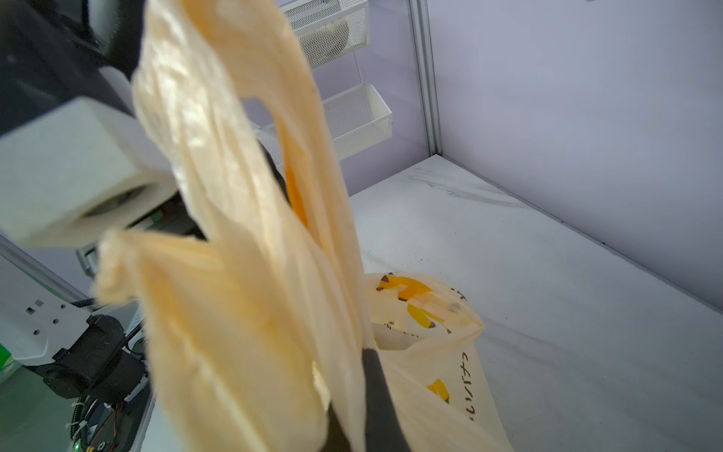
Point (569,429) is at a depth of 24 cm.
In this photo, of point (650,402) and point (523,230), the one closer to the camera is point (650,402).
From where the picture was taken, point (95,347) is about 36 cm away.
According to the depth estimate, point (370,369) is 8 cm from the camera.
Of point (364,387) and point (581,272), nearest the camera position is point (364,387).
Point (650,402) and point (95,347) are 66 cm apart.
